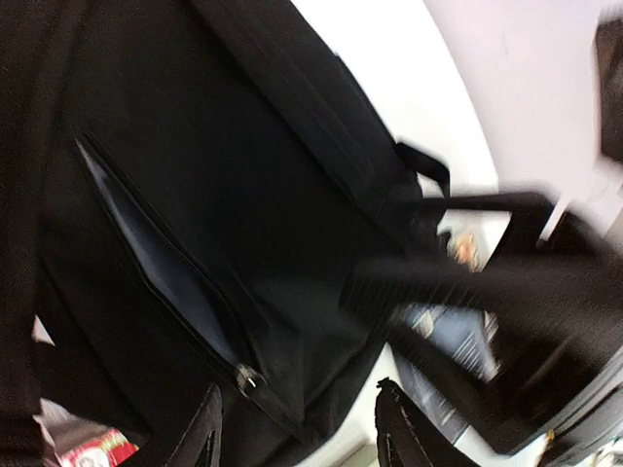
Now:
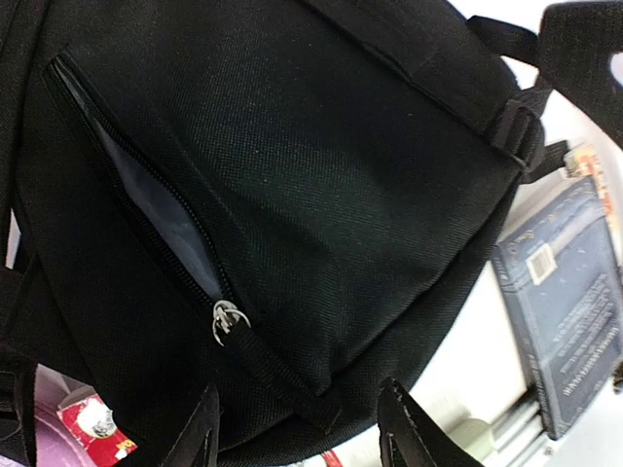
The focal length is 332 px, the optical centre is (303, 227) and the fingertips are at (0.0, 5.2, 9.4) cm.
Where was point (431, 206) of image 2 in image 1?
[359, 300]
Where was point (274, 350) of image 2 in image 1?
[277, 396]
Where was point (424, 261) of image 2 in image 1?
[353, 337]
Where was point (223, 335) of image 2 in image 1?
[247, 389]
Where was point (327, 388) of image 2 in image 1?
[303, 418]
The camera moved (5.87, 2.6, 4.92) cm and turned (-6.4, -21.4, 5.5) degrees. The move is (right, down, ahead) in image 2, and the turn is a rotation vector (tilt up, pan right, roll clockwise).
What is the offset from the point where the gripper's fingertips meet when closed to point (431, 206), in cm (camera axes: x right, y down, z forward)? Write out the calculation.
In image 1: (359, 300)
Lens distortion: small
With the camera's turn undone = (359, 300) rotated by (6.4, 21.4, -5.5) degrees = (506, 257)
Parallax in x = 506 − 431 = 75 px
Pixels from centre = 506 − 303 = 203 px
Depth = (focal length × move right − pixels from centre × move ahead) ÷ parallax = (332 × 5.87 − 203 × 4.92) ÷ 75 = (1948.84 − 998.76) ÷ 75 = 950.08 ÷ 75 = 12.7 cm
Right of the camera ≈ 5.2 cm
Down from the camera ≈ -0.8 cm
Offset = (right, down, depth) − fingertips = (5.2, -0.8, 12.7) − (0.0, 5.2, 9.4) = (5.2, -6.0, 3.3) cm
Between the fingers? no
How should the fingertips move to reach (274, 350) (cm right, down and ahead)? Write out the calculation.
In image 1: (277, 396)
Lens distortion: significant, but it mostly cancels in the depth
With the camera's turn undone = (277, 396) rotated by (6.4, 21.4, -5.5) degrees = (417, 354)
Parallax in x = 417 − 274 = 143 px
Pixels from centre = 417 − 303 = 114 px
Depth = (focal length × move right − pixels from centre × move ahead) ÷ parallax = (332 × 5.87 − 114 × 4.92) ÷ 143 = (1948.84 − 560.88) ÷ 143 = 1387.96 ÷ 143 = 9.7 cm
Right of the camera ≈ -0.9 cm
Down from the camera ≈ 3.8 cm
Offset = (right, down, depth) − fingertips = (-0.9, 3.8, 9.7) − (0.0, 5.2, 9.4) = (-0.9, -1.4, 0.3) cm
Between the fingers? maybe
